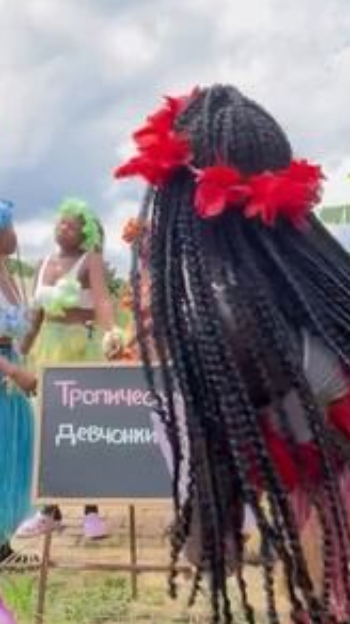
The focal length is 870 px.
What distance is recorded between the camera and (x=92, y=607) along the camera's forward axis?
3.87 m

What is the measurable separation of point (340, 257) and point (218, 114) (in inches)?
12.0

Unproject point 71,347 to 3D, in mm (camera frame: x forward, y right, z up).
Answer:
(4934, -591, -200)

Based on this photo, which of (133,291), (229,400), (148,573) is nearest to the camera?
(229,400)

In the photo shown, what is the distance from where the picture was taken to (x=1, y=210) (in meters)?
4.17

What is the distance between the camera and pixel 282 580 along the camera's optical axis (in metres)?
1.37

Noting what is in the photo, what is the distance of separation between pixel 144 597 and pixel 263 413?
296 centimetres

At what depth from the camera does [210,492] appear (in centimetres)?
134

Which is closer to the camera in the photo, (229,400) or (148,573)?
(229,400)

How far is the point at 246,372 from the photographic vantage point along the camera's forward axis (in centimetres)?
132

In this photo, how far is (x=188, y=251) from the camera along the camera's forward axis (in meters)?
1.38

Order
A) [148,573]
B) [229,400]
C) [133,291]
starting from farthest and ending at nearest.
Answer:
1. [148,573]
2. [133,291]
3. [229,400]

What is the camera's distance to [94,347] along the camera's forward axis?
16.4 ft

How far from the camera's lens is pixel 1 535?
170 inches

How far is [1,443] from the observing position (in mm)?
4252

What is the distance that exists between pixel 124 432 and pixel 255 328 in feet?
9.17

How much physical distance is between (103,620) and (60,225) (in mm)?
2185

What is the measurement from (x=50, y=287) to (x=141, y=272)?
3.46m

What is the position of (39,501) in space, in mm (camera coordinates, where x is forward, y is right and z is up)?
(3843, -602, -838)

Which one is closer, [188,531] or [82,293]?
[188,531]

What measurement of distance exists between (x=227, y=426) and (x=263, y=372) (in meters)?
0.09

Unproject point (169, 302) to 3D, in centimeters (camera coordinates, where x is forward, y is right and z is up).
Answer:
(138, -1, 2)
